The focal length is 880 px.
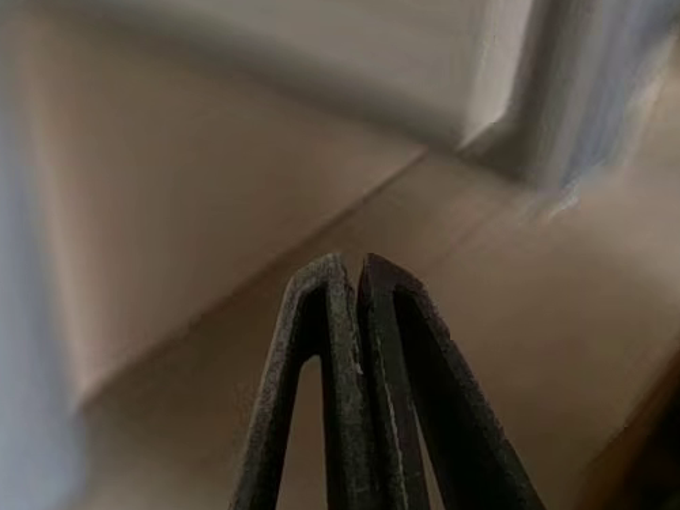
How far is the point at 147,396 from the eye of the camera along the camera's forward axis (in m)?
1.374

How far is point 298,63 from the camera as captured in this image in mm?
565

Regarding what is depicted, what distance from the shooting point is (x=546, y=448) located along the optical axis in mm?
1400

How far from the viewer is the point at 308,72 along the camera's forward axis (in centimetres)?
56.4

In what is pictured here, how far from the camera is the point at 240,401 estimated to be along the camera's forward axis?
135.1 centimetres

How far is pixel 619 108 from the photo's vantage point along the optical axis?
0.514 meters

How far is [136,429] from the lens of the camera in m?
1.328
